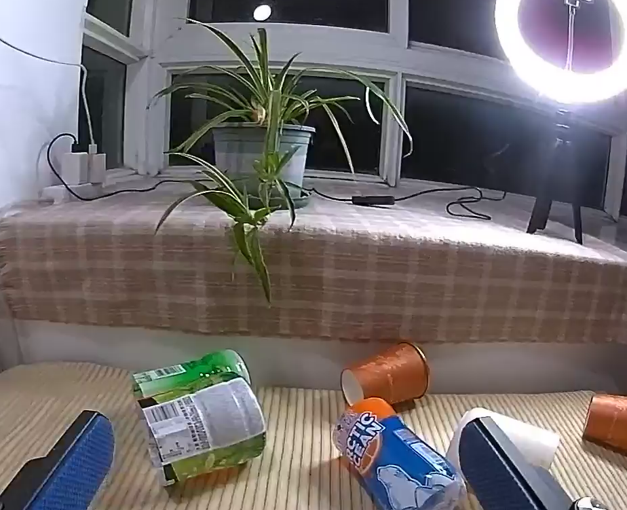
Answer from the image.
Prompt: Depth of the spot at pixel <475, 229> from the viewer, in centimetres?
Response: about 53.5 centimetres

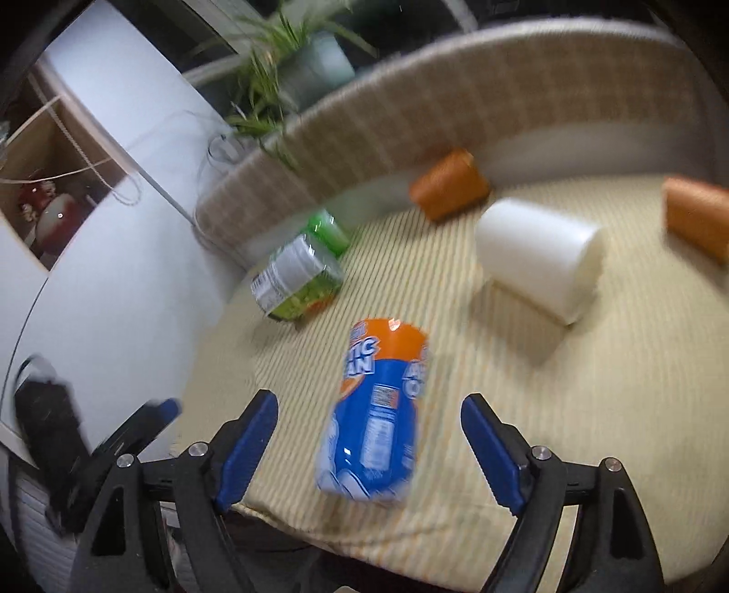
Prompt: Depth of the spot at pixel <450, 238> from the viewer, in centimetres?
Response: about 29.9 centimetres

